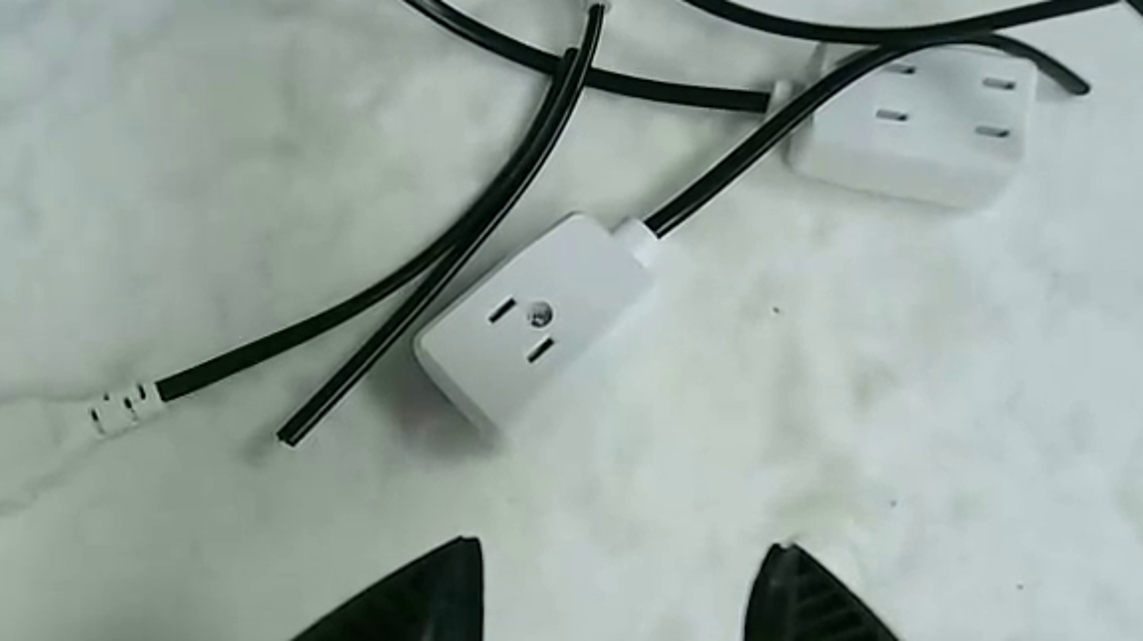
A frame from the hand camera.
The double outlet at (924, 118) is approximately 4.2 cm in width.
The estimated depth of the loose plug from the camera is 19.3 cm.
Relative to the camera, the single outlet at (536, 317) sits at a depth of 18.7 cm.
